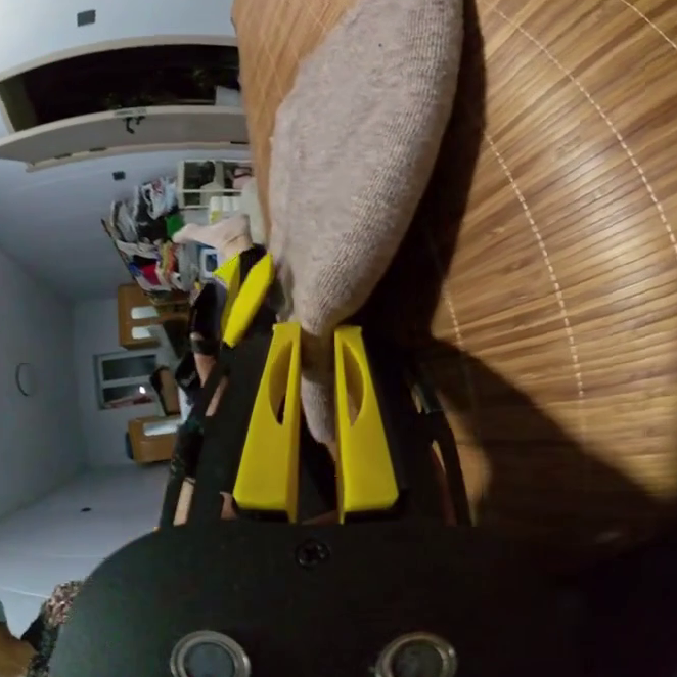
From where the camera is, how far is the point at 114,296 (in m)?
4.766

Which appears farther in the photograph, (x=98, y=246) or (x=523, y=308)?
(x=98, y=246)

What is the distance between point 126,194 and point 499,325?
12.226 feet

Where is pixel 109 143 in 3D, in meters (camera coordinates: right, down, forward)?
(-1.947, -1.687, 1.610)

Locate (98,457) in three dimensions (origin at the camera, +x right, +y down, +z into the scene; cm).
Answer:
(-490.9, 248.6, 429.0)

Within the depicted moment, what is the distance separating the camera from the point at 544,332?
12.9cm

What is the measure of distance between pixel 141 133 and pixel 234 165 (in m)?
1.057

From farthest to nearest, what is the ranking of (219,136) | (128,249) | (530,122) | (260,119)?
(128,249)
(219,136)
(260,119)
(530,122)

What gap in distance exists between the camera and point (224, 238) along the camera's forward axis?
83.9 centimetres

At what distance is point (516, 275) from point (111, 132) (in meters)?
2.574

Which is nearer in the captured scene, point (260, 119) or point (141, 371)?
point (260, 119)

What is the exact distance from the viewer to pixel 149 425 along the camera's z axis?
4.324m

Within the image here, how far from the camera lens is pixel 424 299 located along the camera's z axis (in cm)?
20.5

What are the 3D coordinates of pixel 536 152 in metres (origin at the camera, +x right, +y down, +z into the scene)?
(0.105, -0.095, 0.109)

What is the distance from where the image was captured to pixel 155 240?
8.463ft

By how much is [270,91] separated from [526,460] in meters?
0.670

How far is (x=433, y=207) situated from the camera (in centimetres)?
18.0

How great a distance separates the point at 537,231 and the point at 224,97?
154.95 inches

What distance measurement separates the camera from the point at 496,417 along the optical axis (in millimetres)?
163

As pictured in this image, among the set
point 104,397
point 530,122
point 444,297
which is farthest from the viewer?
point 104,397

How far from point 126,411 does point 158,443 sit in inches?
44.88

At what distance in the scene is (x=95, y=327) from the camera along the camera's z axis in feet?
15.041

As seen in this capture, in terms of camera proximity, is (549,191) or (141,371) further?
(141,371)
